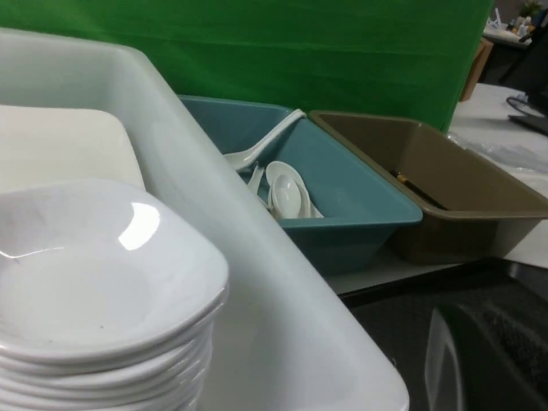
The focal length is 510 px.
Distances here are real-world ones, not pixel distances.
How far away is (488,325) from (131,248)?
8.55 inches

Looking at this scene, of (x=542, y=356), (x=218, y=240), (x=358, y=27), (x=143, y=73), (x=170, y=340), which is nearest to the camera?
(x=542, y=356)

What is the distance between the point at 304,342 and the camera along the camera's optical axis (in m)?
0.265

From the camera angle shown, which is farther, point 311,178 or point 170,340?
point 311,178

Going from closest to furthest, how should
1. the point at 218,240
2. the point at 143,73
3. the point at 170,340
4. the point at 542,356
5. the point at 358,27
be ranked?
the point at 542,356 < the point at 170,340 < the point at 218,240 < the point at 143,73 < the point at 358,27

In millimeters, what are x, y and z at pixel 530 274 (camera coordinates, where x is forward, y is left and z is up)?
(621, -307, -83)

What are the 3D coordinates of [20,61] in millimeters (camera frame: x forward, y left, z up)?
(523, 255, 145)

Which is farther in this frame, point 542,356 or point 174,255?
point 174,255

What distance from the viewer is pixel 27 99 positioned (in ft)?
1.777

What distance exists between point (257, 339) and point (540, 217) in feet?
1.460

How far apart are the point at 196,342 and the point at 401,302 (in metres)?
0.351

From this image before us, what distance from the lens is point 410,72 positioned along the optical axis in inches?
31.33

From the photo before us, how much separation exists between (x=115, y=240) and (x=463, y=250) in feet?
1.516

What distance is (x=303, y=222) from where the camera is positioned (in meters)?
0.476

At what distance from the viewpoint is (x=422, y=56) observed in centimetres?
78.8

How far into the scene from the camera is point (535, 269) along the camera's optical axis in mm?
621

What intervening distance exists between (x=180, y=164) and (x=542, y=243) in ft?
1.893

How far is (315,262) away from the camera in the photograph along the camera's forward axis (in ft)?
1.764

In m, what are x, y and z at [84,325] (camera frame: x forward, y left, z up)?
(0.232, 0.085, -0.054)

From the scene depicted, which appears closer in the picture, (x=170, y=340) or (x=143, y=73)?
(x=170, y=340)

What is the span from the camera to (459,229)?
0.593m

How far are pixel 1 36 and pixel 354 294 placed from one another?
1.412 ft

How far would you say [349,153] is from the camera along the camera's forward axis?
24.33 inches
